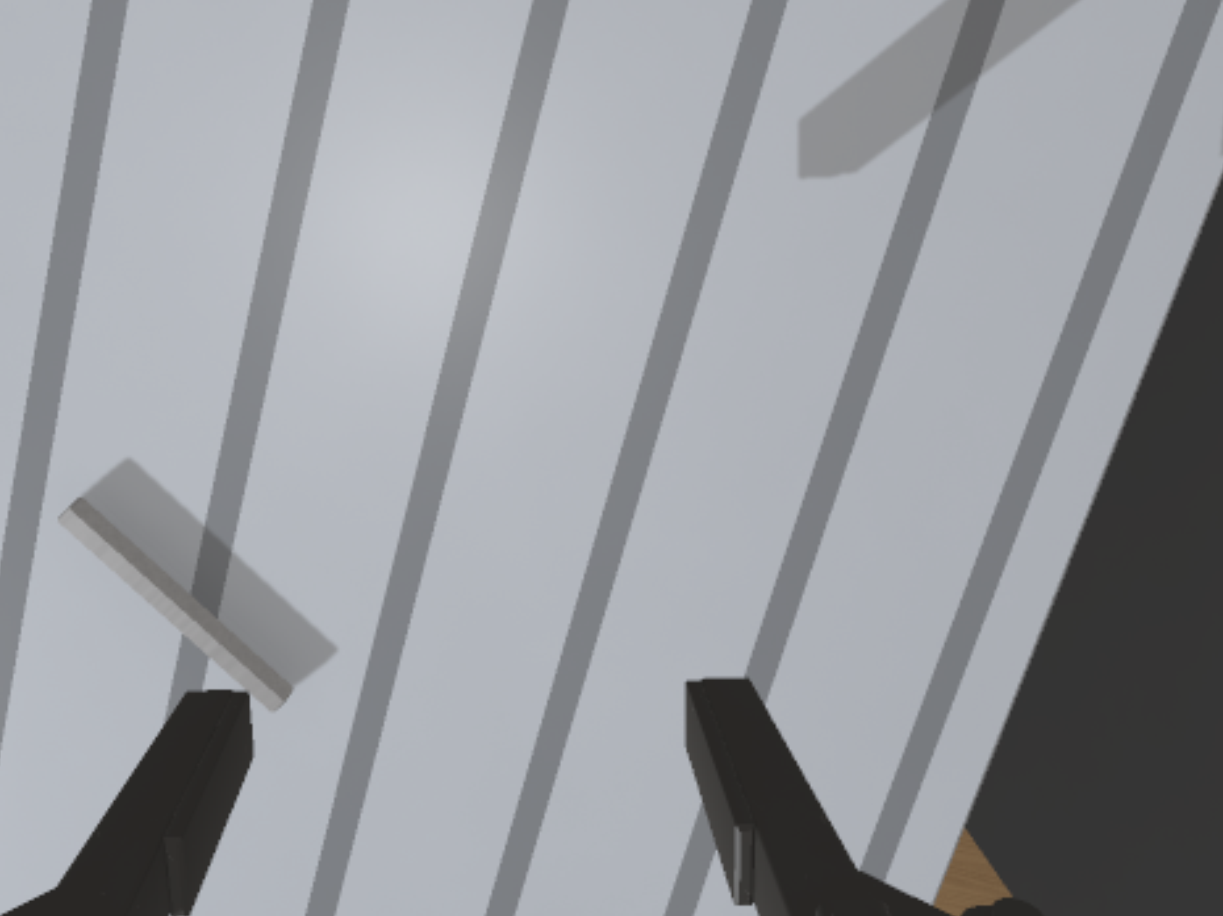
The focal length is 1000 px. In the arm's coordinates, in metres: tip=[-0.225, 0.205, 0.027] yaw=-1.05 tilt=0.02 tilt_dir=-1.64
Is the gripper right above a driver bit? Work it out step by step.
Driver bit: pixel (174, 604)
Going straight down, the gripper lands at: (472, 551)
Gap right in the image ≈ -0.059 m
Gap up in the image ≈ -0.006 m
Image right, in the arm's axes = (cos(yaw), sin(yaw)) = (cos(-1.05), sin(-1.05)) = (0.498, -0.867)
Image up, in the arm's axes = (-sin(yaw), cos(yaw)) = (0.867, 0.498)
Move = gap right × image right + gap up × image up = -0.059 × (0.498, -0.867) + (-0.006) × (0.867, 0.498) = (-0.035, 0.048) m
New position = tip + move = (-0.225, 0.205) + (-0.035, 0.048) = (-0.260, 0.253) m
Distance to move = √((-0.035)² + 0.048²) = 0.059 m
Lined up (within 0.02 m)? 0.059 ≥ 0.02, so no
